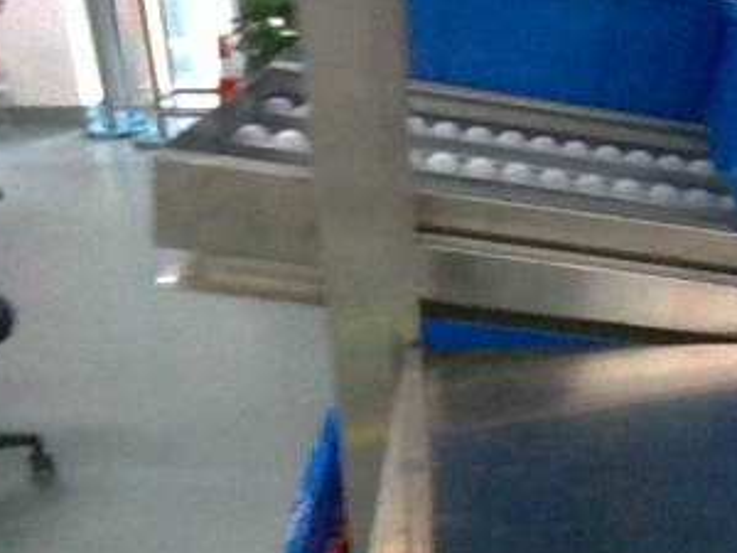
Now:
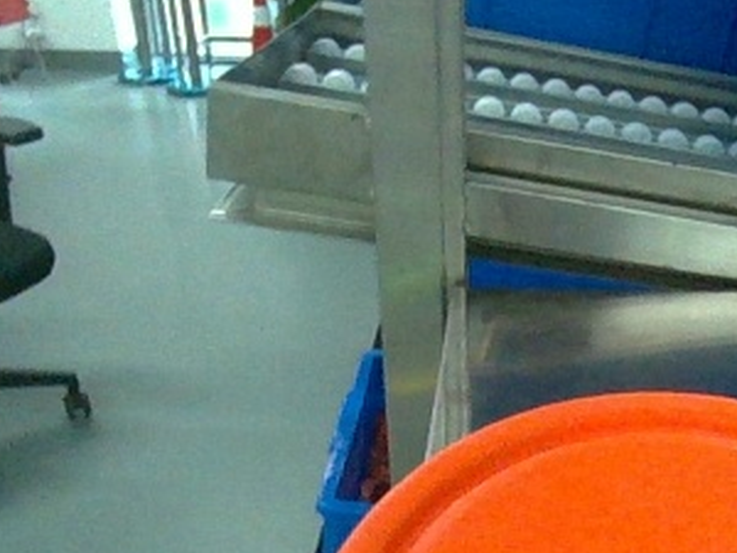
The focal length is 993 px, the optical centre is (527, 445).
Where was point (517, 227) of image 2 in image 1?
[470, 287]
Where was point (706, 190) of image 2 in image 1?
[659, 243]
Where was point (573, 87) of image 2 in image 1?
[527, 138]
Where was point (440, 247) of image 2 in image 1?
[391, 311]
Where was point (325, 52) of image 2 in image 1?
[277, 112]
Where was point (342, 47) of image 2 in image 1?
[295, 106]
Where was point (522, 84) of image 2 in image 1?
[475, 138]
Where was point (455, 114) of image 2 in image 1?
[401, 178]
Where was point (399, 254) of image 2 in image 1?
[350, 318]
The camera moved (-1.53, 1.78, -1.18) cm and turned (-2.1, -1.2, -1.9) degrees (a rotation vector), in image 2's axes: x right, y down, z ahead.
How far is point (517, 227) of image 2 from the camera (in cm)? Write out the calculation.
Match in image 1: (470, 287)
Lens distortion: small
With the camera's turn undone = (470, 287) rotated by (2.1, 1.2, 1.9) degrees = (496, 248)
Parallax in x = 496 - 517 = -21 px
Pixels from centre = 496 - 527 = -31 px
Depth = (focal length · move right - pixels from centre · move ahead) / parallax = (993 · (-1.53) - (-31) · (-1.18)) / (-21) = (-1519.29 - 36.58) / (-21) = -1555.87 / (-21) = 74.1 cm
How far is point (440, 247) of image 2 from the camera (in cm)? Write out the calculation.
Match in image 1: (391, 311)
Lens distortion: small
With the camera's turn undone = (391, 311) rotated by (2.1, 1.2, 1.9) degrees = (417, 270)
Parallax in x = 417 - 440 = -23 px
Pixels from centre = 417 - 527 = -110 px
Depth = (focal length · move right - pixels from centre · move ahead) / parallax = (993 · (-1.53) - (-110) · (-1.18)) / (-23) = (-1519.29 - 129.8) / (-23) = -1649.09 / (-23) = 71.7 cm
